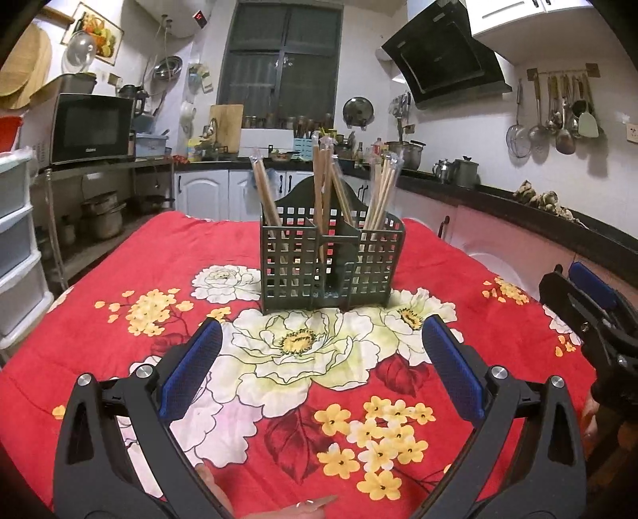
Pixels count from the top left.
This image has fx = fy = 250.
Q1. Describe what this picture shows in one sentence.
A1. A kitchen is shown with a basket of wrapped chopsticks on a red flowered tablecloth, dark gripper jaws with blue pads in front, and cookware along the counters behind.

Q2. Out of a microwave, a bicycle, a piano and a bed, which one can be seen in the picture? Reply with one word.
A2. Microwave

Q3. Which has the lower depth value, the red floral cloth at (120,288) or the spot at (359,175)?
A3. The red floral cloth at (120,288) is nearer the lens.

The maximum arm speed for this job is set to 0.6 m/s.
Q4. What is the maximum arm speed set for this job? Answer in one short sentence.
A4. The maximum arm speed is set to 0.6 m/s.

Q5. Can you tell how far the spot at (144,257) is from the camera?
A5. I'd say 0.37 metres.

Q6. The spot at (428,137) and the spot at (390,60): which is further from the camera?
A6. Farther: the spot at (390,60)

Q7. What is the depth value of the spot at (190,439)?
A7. Somewhere near 0.12 metres.

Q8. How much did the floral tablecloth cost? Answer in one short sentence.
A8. I can't tell its price from a photo.

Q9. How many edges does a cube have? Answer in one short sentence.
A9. A cube has twelve edges.

